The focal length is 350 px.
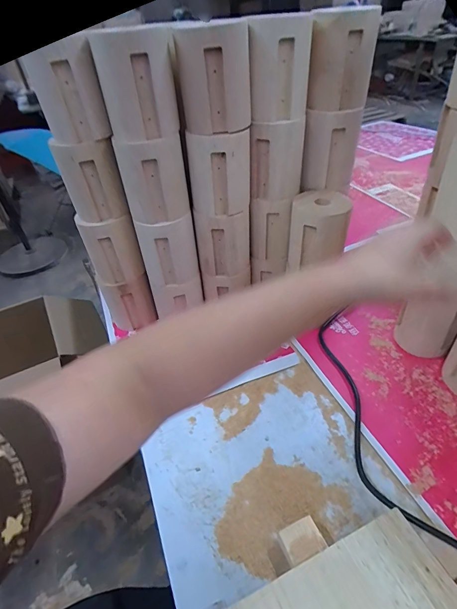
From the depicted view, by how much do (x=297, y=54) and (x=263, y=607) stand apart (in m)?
0.548

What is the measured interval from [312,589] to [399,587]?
0.072m

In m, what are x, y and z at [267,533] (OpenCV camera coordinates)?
(0.039, 0.231, 0.353)

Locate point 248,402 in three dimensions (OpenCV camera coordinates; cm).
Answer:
(2.7, 13.2, 47.4)

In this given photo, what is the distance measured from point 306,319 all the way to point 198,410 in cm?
23.9

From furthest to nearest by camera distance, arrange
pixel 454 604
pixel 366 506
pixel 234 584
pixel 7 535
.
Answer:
1. pixel 366 506
2. pixel 234 584
3. pixel 454 604
4. pixel 7 535

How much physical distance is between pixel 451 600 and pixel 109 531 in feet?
3.161

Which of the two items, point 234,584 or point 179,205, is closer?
point 234,584

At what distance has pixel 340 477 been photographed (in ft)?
1.285

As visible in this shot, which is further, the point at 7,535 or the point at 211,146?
the point at 211,146

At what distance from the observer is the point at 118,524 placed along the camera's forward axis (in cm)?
100.1

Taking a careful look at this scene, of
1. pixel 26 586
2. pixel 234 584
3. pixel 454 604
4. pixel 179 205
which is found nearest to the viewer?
pixel 454 604

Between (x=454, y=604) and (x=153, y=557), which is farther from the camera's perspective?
(x=153, y=557)

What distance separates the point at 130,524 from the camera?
99.9 centimetres

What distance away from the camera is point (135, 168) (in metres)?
0.407

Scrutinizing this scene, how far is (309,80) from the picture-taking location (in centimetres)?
44.3

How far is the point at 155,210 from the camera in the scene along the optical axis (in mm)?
440

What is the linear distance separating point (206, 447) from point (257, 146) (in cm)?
38.5

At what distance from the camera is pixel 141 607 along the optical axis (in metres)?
0.424

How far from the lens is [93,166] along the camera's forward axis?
16.90 inches

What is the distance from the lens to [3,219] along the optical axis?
221.5 cm

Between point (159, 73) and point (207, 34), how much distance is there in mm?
65

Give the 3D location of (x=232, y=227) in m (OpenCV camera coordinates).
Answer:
(0.005, -0.107, 0.489)
